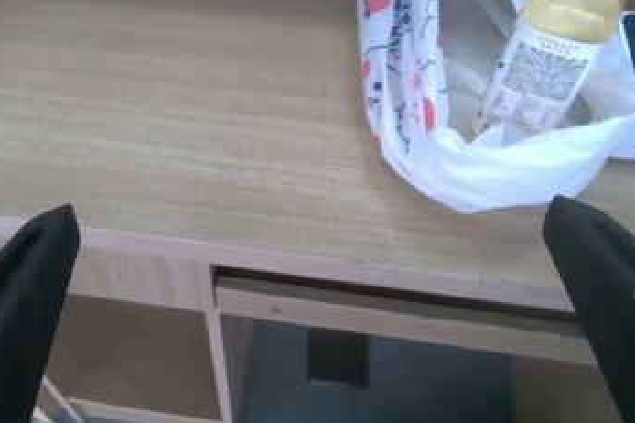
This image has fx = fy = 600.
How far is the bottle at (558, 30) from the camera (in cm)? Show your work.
Physical span ≈ 5.3 cm
Edges: (521, 14), (597, 47)
Span in the image = √((597 - 521)² + (47 - 14)²) = 83 px
Distance = focal length · physical span / span in the image = 600 · 5.3 / 83 = 38.3 cm
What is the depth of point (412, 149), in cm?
43.0
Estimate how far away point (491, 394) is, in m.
1.085
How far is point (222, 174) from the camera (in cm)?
47.3
